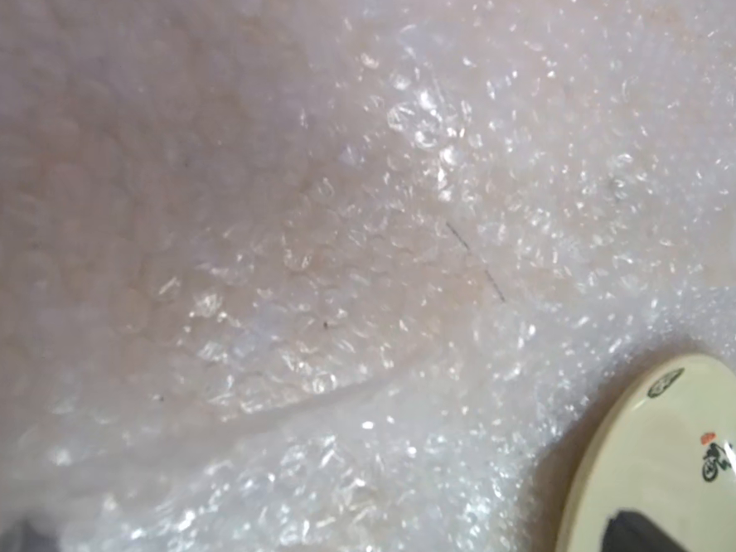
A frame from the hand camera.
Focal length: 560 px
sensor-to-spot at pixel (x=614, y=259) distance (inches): 9
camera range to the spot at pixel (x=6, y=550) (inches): 5
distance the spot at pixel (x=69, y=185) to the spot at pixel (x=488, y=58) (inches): 5
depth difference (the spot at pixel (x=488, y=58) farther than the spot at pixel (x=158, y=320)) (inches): 2
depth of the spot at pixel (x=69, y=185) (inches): 5
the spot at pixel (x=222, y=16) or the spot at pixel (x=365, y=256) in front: spot at pixel (x=222, y=16)
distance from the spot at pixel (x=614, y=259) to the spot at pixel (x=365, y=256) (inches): 5
